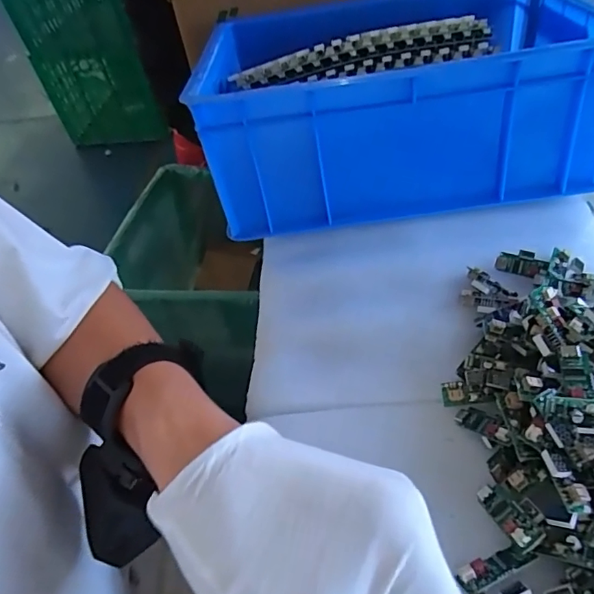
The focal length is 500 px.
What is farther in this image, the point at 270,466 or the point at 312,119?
the point at 312,119

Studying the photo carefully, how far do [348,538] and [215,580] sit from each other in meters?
0.04

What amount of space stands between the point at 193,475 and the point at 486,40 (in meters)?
0.41

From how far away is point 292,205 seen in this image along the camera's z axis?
0.43 m

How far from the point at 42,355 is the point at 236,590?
17.9 centimetres

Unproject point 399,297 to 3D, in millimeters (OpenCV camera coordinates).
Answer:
(79, 1, 372)

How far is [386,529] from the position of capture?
0.508ft

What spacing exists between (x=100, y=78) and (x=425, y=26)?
215.2 centimetres

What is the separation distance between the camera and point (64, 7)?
1999 mm

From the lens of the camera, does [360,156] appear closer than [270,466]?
No

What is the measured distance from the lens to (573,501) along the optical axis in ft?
0.73

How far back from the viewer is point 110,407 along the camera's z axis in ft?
0.78

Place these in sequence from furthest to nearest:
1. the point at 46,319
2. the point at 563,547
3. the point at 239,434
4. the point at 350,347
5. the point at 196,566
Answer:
the point at 350,347 → the point at 46,319 → the point at 563,547 → the point at 239,434 → the point at 196,566

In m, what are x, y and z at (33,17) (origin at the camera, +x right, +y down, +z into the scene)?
(-1.025, -1.101, 2.030)

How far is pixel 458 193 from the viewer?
42.2 cm

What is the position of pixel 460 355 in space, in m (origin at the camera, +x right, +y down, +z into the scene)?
(0.106, 0.038, 0.315)

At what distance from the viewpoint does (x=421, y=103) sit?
14.14 inches

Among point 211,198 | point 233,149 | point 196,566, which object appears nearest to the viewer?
point 196,566

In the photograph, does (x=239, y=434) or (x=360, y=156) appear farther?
(x=360, y=156)

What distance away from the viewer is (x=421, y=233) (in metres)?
0.41

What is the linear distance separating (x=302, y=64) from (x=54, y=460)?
1.151 ft

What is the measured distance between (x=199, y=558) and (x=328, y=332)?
219mm

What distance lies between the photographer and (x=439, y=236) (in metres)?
0.40
